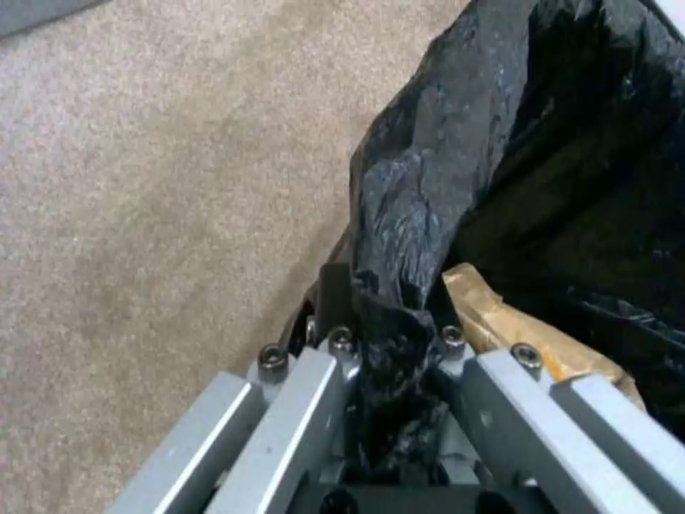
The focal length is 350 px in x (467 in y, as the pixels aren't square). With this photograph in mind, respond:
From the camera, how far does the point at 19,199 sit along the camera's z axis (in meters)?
0.277

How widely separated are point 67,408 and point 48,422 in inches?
0.49

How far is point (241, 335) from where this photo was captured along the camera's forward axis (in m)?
0.315

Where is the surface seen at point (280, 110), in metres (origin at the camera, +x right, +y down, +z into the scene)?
(-0.070, -0.123, 0.393)

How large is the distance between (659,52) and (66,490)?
387 millimetres

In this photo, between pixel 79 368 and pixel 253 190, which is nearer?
pixel 79 368

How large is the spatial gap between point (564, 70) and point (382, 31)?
379 millimetres

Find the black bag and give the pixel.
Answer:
(428, 192)

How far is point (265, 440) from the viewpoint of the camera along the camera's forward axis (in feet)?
0.222

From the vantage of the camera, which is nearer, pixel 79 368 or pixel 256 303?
pixel 79 368

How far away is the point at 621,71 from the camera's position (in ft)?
0.485

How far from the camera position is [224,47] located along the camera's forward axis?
1.267ft

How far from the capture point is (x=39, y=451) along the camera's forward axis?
0.243m

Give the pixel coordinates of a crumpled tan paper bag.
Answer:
[500,332]

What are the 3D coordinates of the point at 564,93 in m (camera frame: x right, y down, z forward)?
(0.103, -0.057, 0.161)

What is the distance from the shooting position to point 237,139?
14.32 inches

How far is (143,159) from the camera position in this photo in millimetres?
322

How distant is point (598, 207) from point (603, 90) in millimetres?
50

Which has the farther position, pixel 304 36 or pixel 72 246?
pixel 304 36
